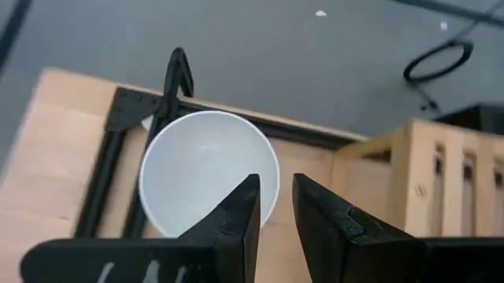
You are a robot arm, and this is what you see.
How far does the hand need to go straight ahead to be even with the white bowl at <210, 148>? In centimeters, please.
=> 22.2 centimeters
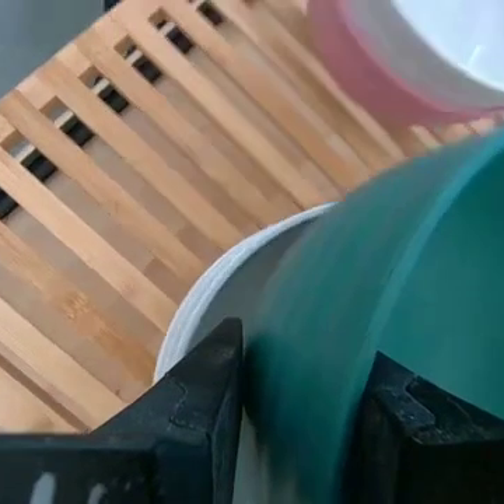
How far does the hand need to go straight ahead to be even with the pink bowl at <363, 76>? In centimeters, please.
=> 14.3 centimeters
